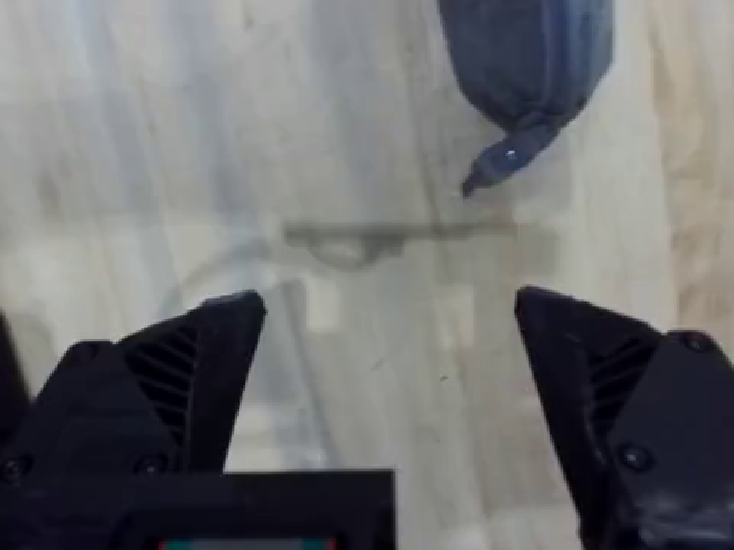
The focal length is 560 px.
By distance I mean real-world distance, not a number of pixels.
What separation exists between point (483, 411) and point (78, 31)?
0.306m

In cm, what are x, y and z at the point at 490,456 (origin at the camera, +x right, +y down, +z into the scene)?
(7.5, 11.1, 34.1)

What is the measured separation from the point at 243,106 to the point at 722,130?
26.8 cm

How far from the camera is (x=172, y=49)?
296 mm

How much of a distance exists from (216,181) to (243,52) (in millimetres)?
70

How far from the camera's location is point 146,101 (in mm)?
300

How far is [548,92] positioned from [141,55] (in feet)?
0.683

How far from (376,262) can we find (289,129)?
0.087m

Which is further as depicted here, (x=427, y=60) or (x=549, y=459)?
(x=549, y=459)

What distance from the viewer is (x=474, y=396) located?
0.334 meters

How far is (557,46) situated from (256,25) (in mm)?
158

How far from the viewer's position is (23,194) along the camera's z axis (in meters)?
0.307

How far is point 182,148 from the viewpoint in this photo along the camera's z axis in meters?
0.305

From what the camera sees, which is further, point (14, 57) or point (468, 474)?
point (468, 474)

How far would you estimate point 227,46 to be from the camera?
296mm

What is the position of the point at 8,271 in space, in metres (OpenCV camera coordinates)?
(-0.197, -0.002, 0.314)

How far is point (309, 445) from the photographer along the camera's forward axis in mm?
336

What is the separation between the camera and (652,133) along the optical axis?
0.309 m

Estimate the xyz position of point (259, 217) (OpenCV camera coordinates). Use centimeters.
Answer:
(-6.0, -3.2, 31.2)

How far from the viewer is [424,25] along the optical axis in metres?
0.296

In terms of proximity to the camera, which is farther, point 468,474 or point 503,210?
point 468,474
